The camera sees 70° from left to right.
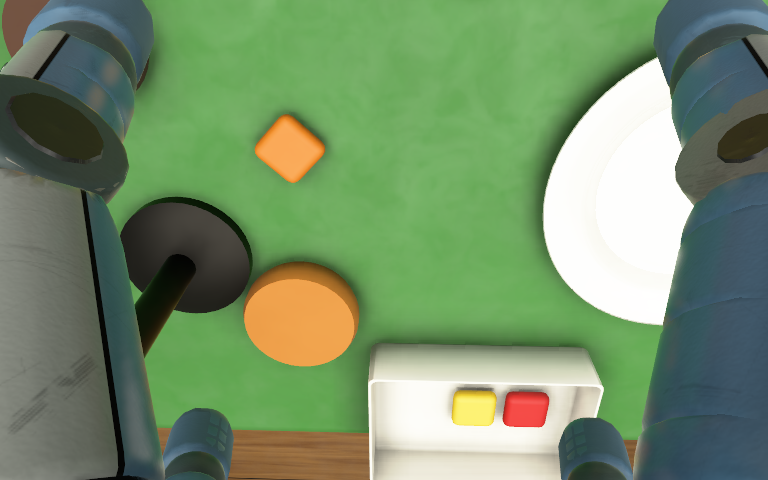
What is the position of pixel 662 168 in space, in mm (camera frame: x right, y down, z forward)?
(230, -59, 449)

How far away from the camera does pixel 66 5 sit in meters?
0.10

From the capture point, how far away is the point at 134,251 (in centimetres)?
49.0

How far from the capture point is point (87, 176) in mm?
73

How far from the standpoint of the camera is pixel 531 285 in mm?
517

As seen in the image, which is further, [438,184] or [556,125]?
[438,184]

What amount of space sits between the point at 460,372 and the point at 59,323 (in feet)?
1.60

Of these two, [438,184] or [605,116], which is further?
[438,184]

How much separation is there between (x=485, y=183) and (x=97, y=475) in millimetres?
438

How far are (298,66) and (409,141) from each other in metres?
0.11

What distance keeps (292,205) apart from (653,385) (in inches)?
17.26

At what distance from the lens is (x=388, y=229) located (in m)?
0.49

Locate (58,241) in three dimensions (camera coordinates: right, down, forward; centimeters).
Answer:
(-3.7, 0.0, 6.2)

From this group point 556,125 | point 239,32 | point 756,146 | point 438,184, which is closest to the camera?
point 756,146

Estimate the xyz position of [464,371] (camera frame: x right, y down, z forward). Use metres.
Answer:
(0.077, 0.125, 0.519)

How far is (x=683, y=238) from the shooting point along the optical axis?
7.4 cm

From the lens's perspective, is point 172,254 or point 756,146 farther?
point 172,254

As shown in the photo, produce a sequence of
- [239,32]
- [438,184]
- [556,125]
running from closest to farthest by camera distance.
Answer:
[239,32]
[556,125]
[438,184]

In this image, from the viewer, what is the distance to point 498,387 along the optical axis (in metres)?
0.58

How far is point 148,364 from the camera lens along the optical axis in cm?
58.3

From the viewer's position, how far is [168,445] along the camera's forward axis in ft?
0.57

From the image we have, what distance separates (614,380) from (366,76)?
0.40m

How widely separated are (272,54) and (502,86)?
7.07 inches
